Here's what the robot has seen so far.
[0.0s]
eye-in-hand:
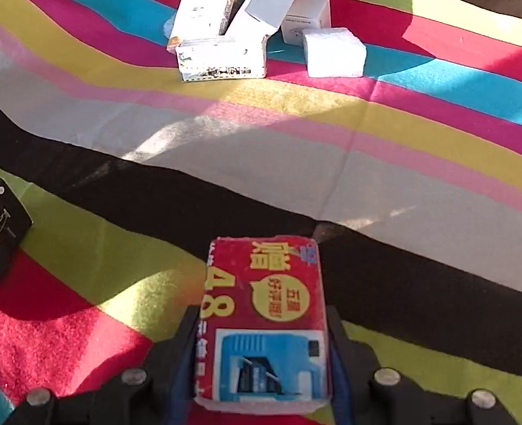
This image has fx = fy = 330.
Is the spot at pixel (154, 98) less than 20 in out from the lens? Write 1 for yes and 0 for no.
1
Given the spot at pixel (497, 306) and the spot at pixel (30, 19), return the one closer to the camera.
spot at pixel (497, 306)
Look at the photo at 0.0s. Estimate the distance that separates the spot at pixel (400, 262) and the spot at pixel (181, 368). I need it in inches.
4.2
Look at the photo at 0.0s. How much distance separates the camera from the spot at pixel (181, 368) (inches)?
3.2
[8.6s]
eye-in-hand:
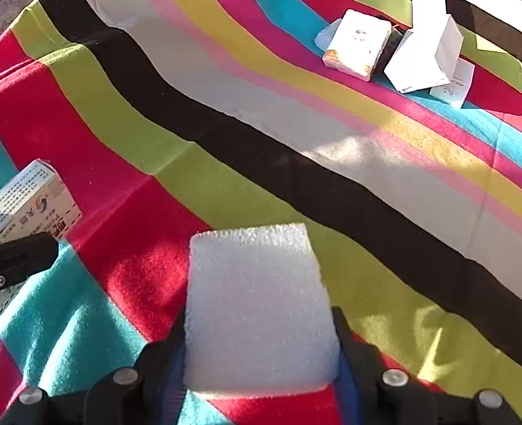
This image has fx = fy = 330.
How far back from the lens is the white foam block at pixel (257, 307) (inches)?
4.0
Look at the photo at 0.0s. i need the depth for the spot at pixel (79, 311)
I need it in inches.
5.3
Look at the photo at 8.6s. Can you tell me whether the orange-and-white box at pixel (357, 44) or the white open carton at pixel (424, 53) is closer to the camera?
white open carton
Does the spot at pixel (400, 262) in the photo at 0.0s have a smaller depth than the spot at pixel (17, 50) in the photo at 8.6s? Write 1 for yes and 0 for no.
1
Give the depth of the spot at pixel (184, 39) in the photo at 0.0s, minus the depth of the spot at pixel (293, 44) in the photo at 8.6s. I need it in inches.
-3.7
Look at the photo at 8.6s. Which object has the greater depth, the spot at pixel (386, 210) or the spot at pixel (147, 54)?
spot at pixel (147, 54)
